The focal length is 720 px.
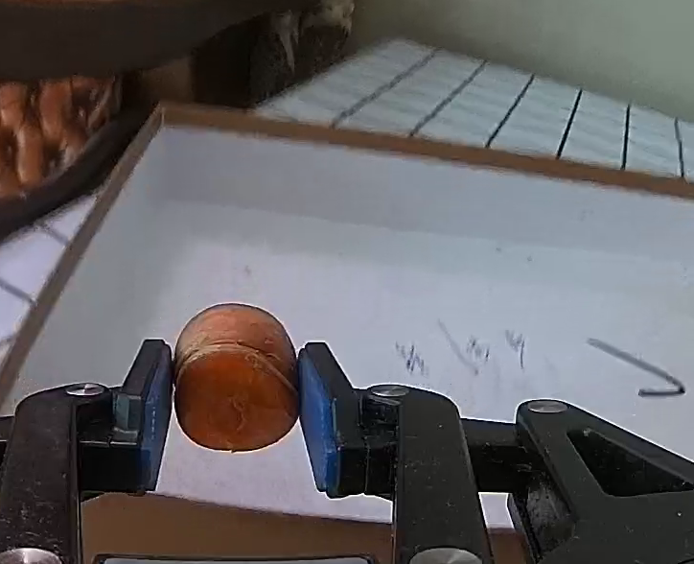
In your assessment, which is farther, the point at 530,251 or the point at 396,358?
the point at 530,251

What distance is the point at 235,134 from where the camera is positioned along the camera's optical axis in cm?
31.6

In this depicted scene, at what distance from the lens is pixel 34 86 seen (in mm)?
571

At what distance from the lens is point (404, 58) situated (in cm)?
63.2

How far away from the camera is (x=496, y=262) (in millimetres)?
329

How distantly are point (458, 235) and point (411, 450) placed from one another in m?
0.26

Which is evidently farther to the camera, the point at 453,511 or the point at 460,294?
the point at 460,294

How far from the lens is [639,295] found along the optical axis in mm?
324

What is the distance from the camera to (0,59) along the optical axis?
0.31 meters

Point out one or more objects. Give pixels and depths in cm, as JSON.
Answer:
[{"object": "shallow box", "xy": [439, 158], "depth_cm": 32.8}, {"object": "small brownish-orange fruit", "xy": [235, 390], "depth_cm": 13.1}]

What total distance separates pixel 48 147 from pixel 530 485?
23.13 inches

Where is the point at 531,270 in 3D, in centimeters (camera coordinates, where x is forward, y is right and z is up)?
(32.8, 8.6, 0.4)

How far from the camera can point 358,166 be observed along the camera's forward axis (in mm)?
327

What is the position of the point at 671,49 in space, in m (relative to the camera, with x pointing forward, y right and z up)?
(0.614, 0.320, 0.209)

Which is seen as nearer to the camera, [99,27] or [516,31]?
[99,27]

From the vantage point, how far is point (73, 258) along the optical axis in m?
0.21

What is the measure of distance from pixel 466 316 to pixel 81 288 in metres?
0.15
